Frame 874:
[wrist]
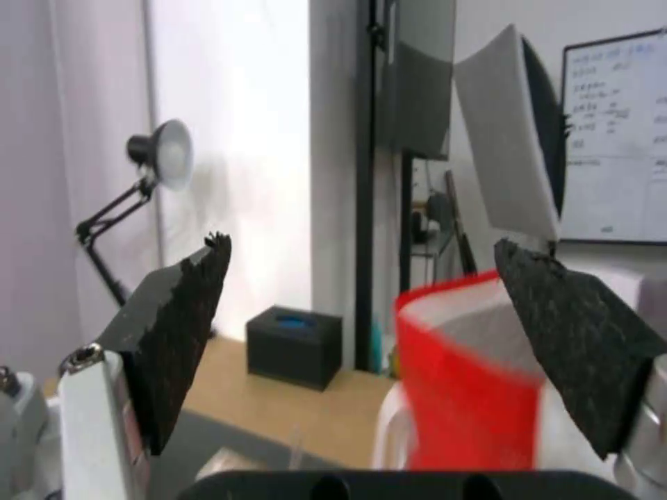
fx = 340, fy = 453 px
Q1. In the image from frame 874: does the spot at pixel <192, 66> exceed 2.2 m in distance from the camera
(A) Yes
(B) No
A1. B

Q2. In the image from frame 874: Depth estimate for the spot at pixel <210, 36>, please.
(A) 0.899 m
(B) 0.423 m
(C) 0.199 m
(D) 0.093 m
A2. A

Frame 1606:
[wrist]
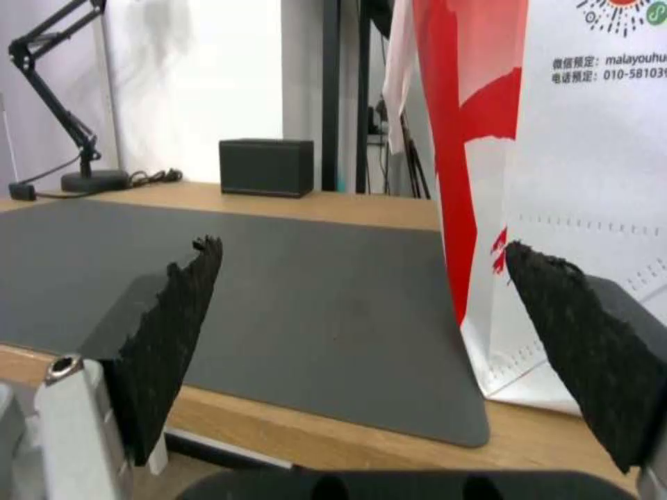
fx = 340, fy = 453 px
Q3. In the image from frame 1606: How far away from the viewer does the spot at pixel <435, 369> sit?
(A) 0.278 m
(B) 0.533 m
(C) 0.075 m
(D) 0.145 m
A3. A

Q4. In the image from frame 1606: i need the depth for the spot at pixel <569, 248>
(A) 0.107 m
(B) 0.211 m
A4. B

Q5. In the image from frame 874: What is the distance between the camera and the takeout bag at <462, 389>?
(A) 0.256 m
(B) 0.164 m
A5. B

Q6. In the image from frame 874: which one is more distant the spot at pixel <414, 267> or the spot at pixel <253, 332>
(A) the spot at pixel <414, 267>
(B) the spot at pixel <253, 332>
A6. A

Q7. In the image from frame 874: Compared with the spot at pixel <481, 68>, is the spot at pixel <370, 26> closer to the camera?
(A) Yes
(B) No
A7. A

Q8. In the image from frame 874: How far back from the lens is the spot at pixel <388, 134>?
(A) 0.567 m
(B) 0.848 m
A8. B

